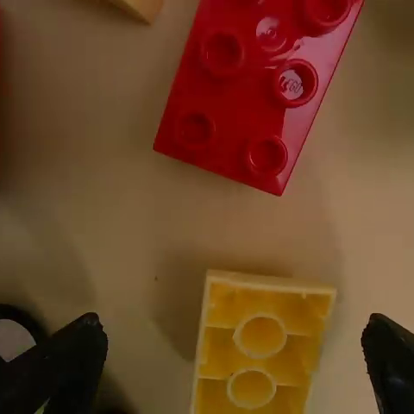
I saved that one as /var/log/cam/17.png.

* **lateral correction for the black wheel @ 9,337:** left
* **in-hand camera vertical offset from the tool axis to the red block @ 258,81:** up 6.6 cm
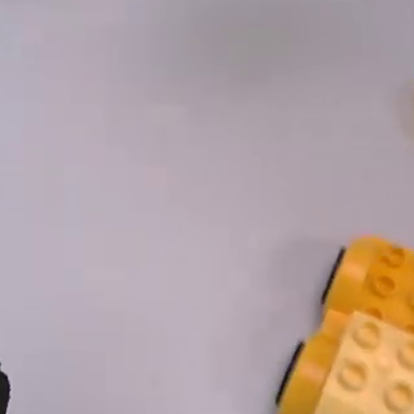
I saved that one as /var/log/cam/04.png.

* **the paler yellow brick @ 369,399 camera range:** 16.4 cm
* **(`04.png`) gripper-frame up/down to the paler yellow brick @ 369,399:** down 6.1 cm
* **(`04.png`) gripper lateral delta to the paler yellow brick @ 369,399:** right 4.2 cm
